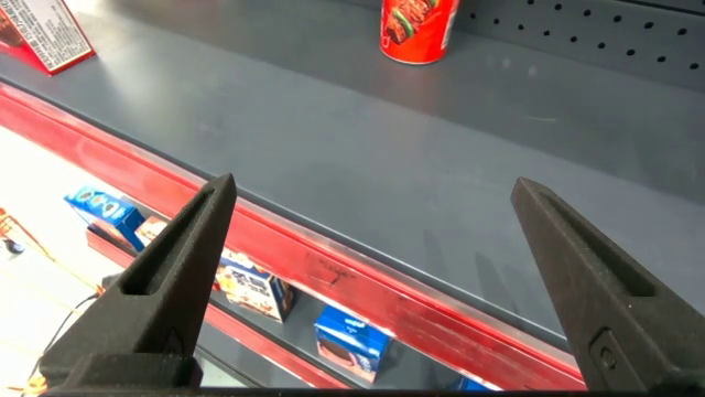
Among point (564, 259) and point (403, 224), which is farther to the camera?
point (403, 224)

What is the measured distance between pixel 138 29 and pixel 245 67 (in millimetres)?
142

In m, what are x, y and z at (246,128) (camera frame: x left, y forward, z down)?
(0.085, 0.297, -0.057)

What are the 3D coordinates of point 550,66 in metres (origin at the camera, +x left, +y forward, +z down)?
(-0.204, 0.364, -0.133)

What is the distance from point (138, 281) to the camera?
79mm

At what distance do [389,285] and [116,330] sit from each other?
170 mm

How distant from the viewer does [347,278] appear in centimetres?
23.5

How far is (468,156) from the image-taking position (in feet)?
0.938

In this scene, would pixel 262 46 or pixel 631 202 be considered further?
pixel 262 46

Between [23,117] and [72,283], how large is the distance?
111.9 cm

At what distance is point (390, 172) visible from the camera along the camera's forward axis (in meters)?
0.273

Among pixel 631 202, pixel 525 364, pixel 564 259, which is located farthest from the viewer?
pixel 631 202

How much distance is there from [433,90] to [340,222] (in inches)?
6.66

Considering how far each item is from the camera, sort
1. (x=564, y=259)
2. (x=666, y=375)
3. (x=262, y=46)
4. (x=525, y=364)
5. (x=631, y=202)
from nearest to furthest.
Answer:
(x=666, y=375)
(x=564, y=259)
(x=525, y=364)
(x=631, y=202)
(x=262, y=46)

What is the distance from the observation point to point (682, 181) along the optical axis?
27.5 cm

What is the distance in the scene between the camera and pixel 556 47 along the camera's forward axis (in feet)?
1.232

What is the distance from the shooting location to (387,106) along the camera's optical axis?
12.59 inches

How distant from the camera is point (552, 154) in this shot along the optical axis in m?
0.289

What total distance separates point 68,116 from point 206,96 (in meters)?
0.110

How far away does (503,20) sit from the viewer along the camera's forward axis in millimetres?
378

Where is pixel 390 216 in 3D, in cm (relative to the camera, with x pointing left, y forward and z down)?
(-2.8, 24.8, 1.3)

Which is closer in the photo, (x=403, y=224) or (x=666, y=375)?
(x=666, y=375)

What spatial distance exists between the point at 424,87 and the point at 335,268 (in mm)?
197
